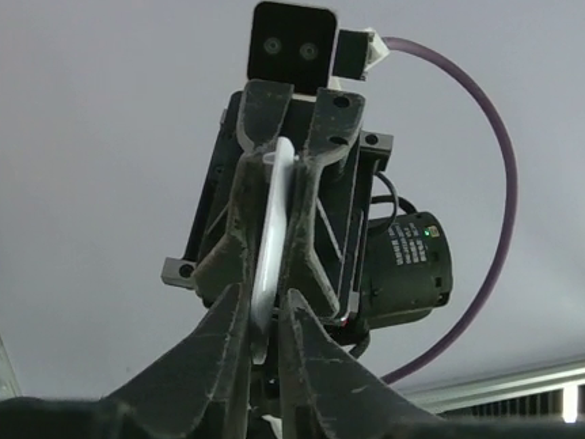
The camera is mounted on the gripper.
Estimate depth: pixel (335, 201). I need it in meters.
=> 0.242 m
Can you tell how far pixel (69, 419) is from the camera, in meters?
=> 0.033 m
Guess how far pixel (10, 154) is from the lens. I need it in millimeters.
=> 692 mm
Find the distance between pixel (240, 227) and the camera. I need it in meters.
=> 0.167 m
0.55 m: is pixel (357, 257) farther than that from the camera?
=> no
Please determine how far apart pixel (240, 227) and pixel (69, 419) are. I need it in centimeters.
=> 13.5 cm
